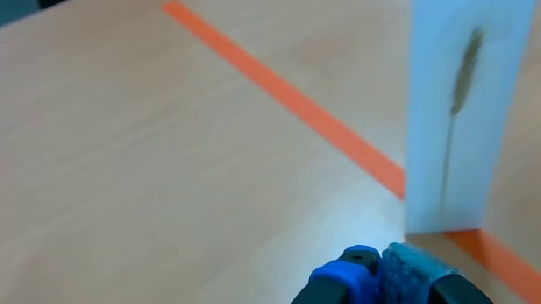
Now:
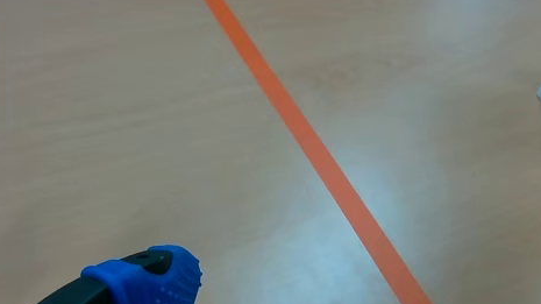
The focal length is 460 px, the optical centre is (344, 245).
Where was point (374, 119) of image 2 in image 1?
[377, 77]
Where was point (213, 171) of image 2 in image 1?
[221, 172]
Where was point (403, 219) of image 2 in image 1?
hidden
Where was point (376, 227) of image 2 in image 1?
hidden
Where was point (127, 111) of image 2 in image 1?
[117, 138]
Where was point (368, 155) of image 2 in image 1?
[382, 113]
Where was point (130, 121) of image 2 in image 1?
[123, 147]
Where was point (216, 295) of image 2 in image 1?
[257, 298]
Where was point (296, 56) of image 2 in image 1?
[277, 40]
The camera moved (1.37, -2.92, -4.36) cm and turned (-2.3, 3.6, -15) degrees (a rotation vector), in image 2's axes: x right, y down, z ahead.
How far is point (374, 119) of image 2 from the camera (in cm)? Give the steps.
In image 1: (377, 77)
Lens distortion: small
Without the rotation = (377, 77) rotated by (2.3, -3.6, 15) degrees = (394, 68)
Disparity in y = 68 - 119 = -51 px
Pixels from centre = 68 - 245 = -177 px
Depth = (focal length * move down - pixels from centre * move ahead) / disparity = (460 * (-2.92) - (-177) * (-4.36)) / (-51) = (-1343.2 - 771.72) / (-51) = -2114.92 / (-51) = 41.5 cm
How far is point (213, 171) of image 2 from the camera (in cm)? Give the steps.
In image 1: (221, 172)
Lens distortion: small
Without the rotation = (221, 172) rotated by (2.3, -3.6, 15) degrees = (215, 118)
Disparity in y = 118 - 171 = -53 px
Pixels from centre = 118 - 245 = -127 px
Depth = (focal length * move down - pixels from centre * move ahead) / disparity = (460 * (-2.92) - (-127) * (-4.36)) / (-53) = (-1343.2 - 553.72) / (-53) = -1896.92 / (-53) = 35.8 cm
